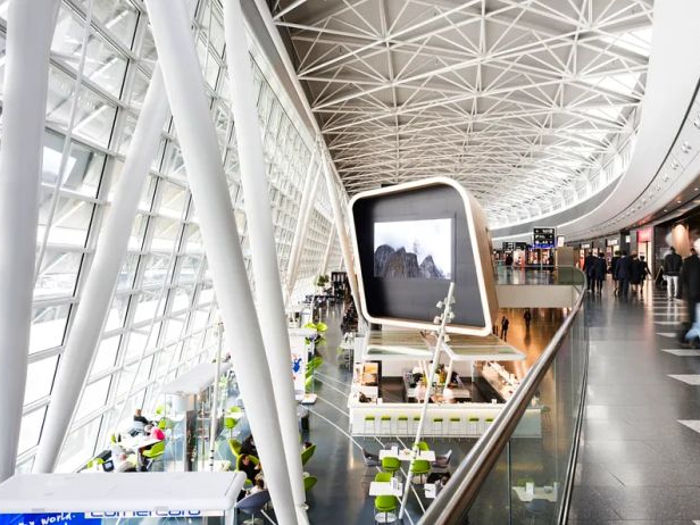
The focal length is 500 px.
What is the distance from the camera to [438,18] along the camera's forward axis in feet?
70.6

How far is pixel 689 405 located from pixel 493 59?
23.4 meters

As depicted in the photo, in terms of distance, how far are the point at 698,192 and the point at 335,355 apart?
2091 centimetres

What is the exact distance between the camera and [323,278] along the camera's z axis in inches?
1700

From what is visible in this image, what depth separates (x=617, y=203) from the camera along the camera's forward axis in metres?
34.7

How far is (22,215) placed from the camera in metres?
6.12

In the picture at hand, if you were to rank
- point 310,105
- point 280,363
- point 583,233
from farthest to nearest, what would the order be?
point 583,233 > point 310,105 > point 280,363

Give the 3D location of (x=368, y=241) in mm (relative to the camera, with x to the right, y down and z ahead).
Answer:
(662, -731, 17441)

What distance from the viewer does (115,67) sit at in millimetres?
13096

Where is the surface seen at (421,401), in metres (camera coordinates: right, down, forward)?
(2.95, 5.77, 20.70)

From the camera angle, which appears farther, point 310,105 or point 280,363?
point 310,105

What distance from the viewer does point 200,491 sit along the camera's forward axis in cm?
499

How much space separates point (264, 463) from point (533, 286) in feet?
62.9

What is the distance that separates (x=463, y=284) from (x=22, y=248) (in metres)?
11.6

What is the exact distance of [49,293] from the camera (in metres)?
12.3

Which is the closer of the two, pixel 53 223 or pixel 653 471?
pixel 653 471

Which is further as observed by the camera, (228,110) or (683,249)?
(683,249)

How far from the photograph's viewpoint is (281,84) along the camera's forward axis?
25.8 metres

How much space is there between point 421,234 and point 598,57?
734 inches

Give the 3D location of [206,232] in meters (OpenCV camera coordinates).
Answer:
(-1.92, -0.40, 6.79)

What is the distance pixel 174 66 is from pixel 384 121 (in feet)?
122

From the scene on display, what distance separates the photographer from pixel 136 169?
865cm

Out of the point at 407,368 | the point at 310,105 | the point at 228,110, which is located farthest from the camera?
the point at 310,105
